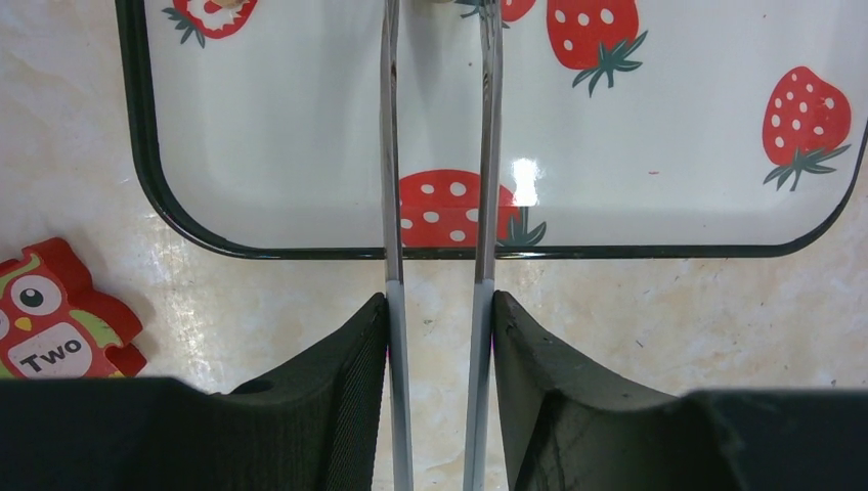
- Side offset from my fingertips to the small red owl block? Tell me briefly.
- 15.6 cm to the left.
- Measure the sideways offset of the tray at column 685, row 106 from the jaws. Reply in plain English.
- 12.6 cm to the right to line up with the tray.
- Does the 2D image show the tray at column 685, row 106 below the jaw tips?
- No.
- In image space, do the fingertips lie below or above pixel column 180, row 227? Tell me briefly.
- In the picture, the fingertips are below pixel column 180, row 227.
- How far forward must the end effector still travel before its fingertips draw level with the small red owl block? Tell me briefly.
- Close to 1.0 cm.
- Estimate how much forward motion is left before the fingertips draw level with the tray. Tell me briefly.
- Still 11.9 cm.
